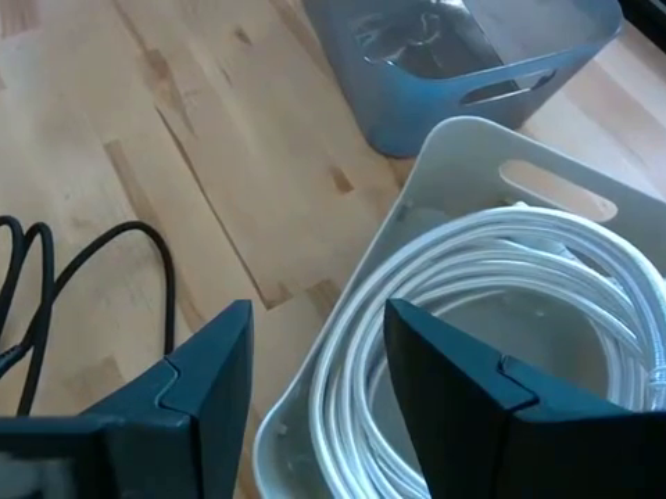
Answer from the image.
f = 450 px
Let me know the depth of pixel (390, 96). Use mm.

About 253mm.

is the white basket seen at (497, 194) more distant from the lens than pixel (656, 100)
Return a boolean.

False

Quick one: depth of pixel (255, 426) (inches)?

About 9.4in.

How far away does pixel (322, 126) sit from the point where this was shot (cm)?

About 31.3cm.

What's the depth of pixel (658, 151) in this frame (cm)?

About 33.3cm.

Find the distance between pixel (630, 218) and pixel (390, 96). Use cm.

About 13.2cm.

